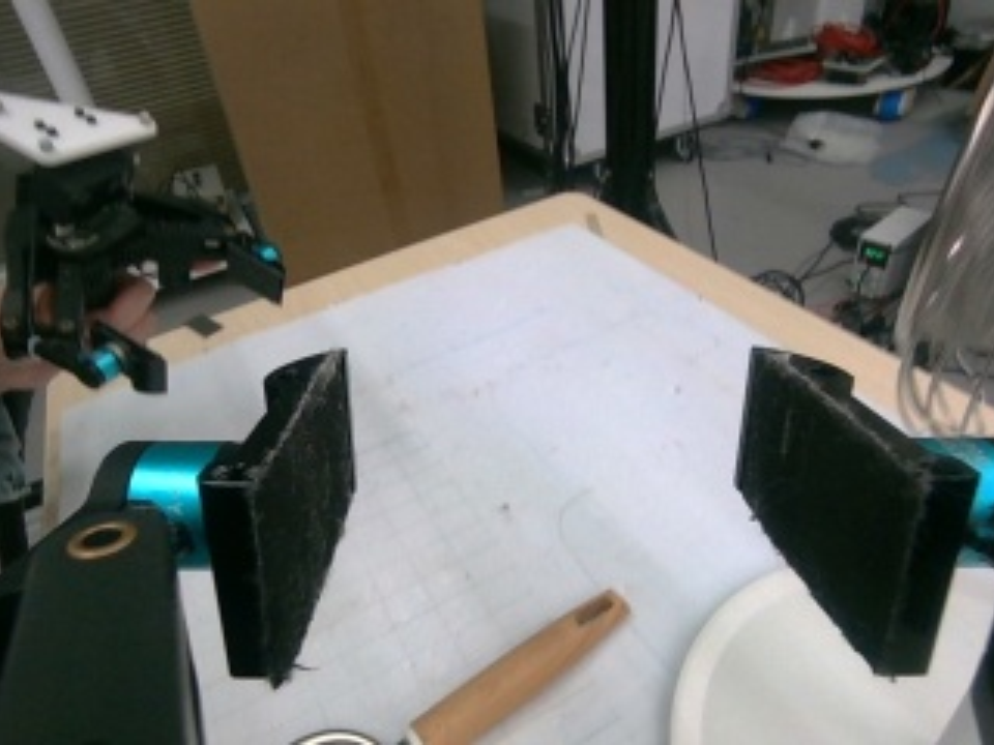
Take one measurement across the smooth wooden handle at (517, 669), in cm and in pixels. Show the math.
Physical span ~ 2.1 cm
Endpoints: (506, 653), (535, 693)
Span in pixels = sqrt((535 - 506)**2 + (693 - 653)**2) = 49 px
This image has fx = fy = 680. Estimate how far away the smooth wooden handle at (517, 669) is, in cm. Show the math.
Depth = focal length * physical span / span in pixels = 680 * 2.1 / 49 = 29.1 cm
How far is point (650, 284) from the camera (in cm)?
58.7
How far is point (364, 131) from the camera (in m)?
1.87
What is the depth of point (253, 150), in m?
1.79
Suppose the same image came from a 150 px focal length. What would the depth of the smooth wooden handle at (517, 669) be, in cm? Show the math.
Depth = focal length * physical span / span in pixels = 150 * 2.1 / 49 = 6.4 cm
